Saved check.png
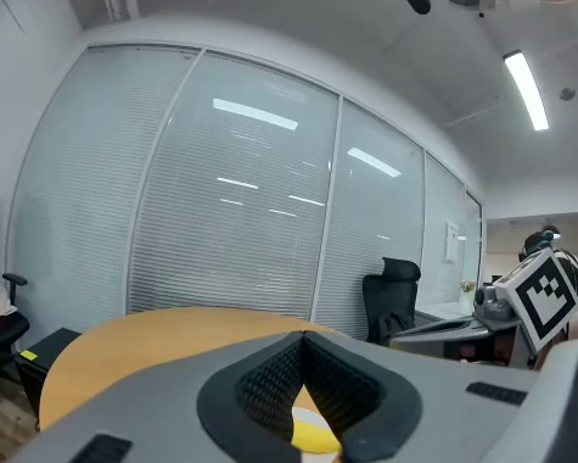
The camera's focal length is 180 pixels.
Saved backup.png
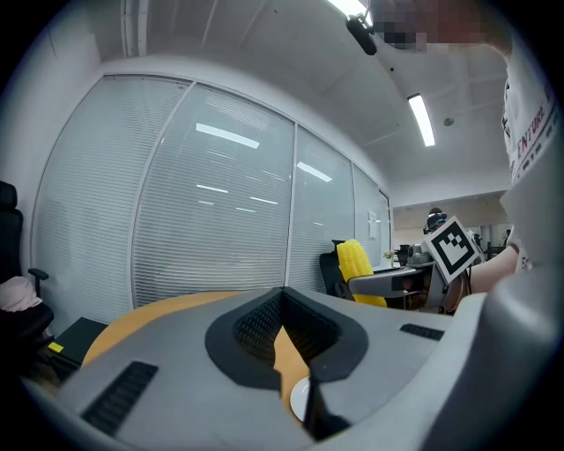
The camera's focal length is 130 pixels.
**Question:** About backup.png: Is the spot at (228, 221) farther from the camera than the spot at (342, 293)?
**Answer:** no

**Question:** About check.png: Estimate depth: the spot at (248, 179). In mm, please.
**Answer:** 1015

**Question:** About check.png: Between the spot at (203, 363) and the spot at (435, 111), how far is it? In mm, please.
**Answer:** 3099

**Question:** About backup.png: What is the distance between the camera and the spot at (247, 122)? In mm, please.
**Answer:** 953

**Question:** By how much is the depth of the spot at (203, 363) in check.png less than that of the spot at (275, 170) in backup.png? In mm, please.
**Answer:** 988

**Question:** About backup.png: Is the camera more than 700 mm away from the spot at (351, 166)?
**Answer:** yes

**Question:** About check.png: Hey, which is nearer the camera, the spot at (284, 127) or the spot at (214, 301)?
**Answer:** spot at (214, 301)

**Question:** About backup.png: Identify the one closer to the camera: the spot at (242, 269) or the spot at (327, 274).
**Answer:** spot at (242, 269)

